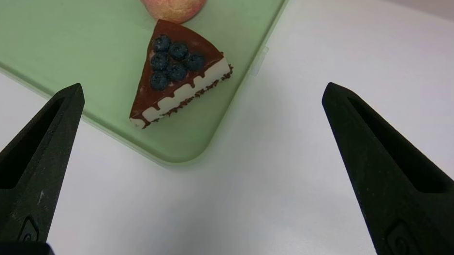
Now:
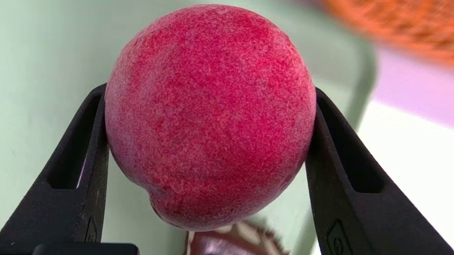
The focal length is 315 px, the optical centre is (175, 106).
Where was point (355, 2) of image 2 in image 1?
out of view
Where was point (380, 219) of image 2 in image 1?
on the gripper
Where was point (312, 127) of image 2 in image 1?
on the gripper
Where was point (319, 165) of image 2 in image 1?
on the gripper
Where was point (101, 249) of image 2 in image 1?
on the gripper
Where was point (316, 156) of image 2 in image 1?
on the gripper
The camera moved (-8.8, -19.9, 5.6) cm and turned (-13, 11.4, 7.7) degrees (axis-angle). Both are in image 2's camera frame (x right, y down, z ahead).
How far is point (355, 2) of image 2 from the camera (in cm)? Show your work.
Same point in image 1: out of view, so can't triangulate
Depth: about 21.8 cm
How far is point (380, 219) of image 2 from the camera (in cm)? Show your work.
Same point in image 1: it moves with the camera, so can't triangulate
Depth: about 7.1 cm
